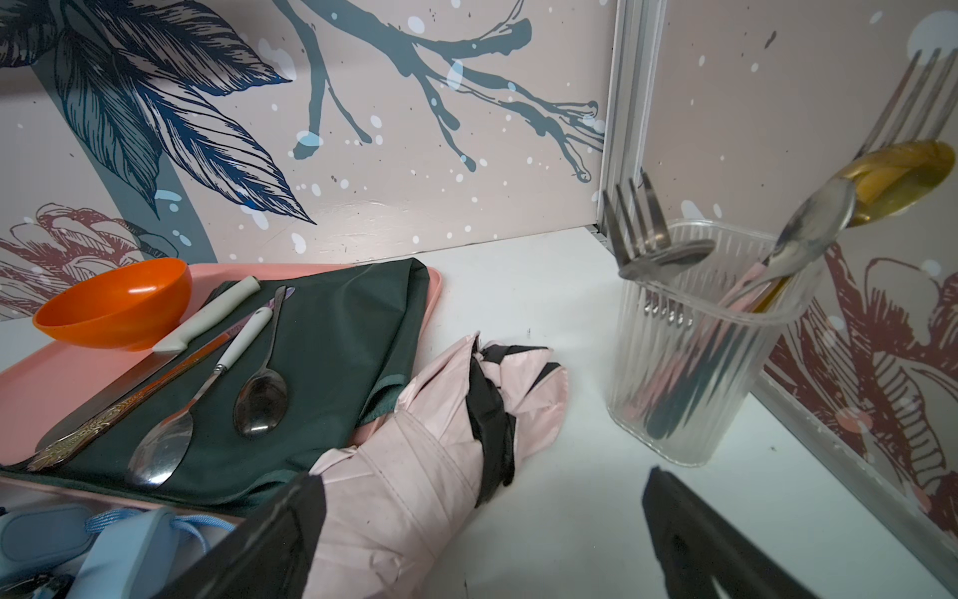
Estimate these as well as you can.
the pink umbrella seen at x=415, y=466 z-depth (m) = 0.164
side shift to align with the pink umbrella seen at x=415, y=466 (m; use signs: + is left) = +0.033
